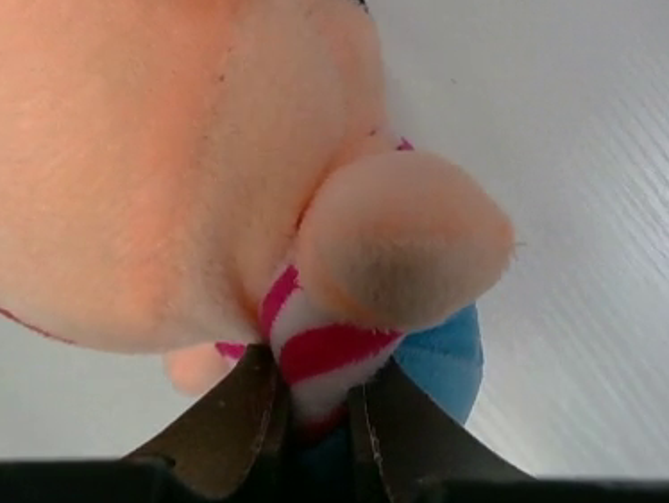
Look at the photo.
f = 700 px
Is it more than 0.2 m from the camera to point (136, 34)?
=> No
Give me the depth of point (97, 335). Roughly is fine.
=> Roughly 11 cm.
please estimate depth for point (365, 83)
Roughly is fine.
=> Looks like 10 cm.
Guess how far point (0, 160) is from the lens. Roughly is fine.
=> Depth: 9 cm.
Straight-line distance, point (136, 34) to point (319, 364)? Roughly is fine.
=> That's roughly 5 cm.
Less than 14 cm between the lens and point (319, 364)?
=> Yes
